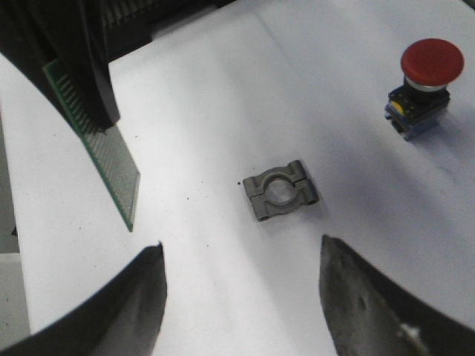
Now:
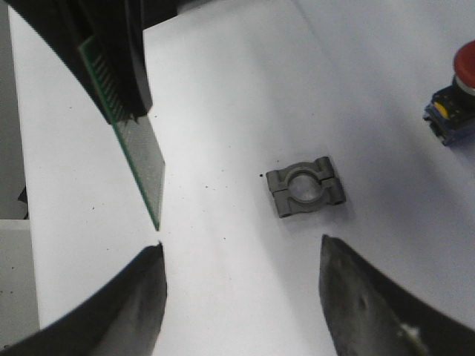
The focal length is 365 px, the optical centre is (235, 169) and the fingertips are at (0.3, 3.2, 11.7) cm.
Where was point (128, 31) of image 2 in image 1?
[88, 48]
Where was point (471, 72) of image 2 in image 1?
[418, 70]
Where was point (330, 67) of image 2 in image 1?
[297, 77]
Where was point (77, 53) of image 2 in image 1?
[42, 73]
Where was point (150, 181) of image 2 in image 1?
[122, 188]
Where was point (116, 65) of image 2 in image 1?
[82, 83]
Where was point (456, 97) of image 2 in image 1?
[409, 94]
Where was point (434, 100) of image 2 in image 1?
[390, 99]
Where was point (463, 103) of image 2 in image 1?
[416, 99]
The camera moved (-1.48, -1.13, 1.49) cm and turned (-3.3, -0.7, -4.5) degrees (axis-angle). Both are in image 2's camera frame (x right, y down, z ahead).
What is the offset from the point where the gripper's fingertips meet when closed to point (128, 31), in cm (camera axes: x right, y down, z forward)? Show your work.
In image 1: (88, 48)
Lens distortion: small
Without the rotation = (88, 48) rotated by (3.3, 0.7, 4.5) degrees = (101, 14)
Shift in x = 101 - 128 = -27 px
Pixels from centre = 101 - 235 = -134 px
Depth = (focal length × move right - pixels from centre × move ahead) / shift = (365 × (-1.48) - (-134) × 1.49) / (-27) = (-540.2 - (-199.66)) / (-27) = -340.54 / (-27) = 12.6 cm
Right of the camera = (x - centre x) × depth / focal length = (128 - 235) × 12.6 / 365 = -3.7 cm
Down from the camera = (y - centre y) × depth / focal length = (31 - 169) × 12.6 / 365 = -4.8 cm
Offset = (right, down, depth) - fingertips = (-3.7, -4.8, 12.6) - (0.3, 3.2, 11.7) = (-4.0, -8.0, 0.9) cm
Between the fingers? no
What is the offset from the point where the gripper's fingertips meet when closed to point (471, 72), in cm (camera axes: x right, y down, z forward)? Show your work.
In image 1: (418, 70)
Lens distortion: small
Without the rotation = (418, 70) rotated by (3.3, 0.7, 4.5) degrees = (435, 62)
Shift in x = 435 - 471 = -36 px
Pixels from centre = 435 - 235 = 200 px
Depth = (focal length × move right - pixels from centre × move ahead) / shift = (365 × (-1.48) - 200 × 1.49) / (-36) = (-540.2 - 298) / (-36) = -838.2 / (-36) = 23.3 cm
Right of the camera ≈ 14.9 cm
Down from the camera ≈ -6.1 cm
Offset = (right, down, depth) - fingertips = (14.9, -6.1, 23.3) - (0.3, 3.2, 11.7) = (14.6, -9.3, 11.6) cm
Between the fingers? no
